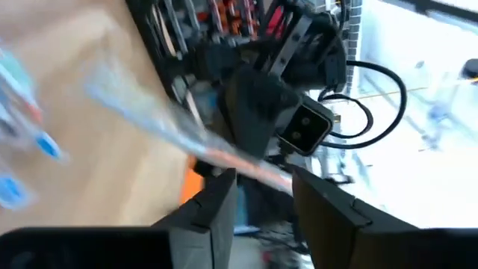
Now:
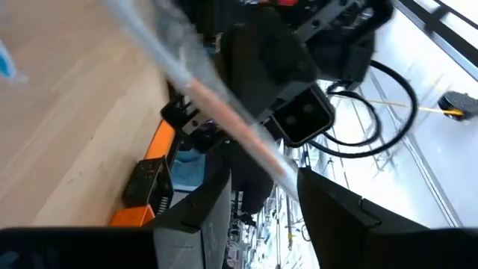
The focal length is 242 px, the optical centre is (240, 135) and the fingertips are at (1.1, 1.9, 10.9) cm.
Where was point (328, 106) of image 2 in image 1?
[323, 112]
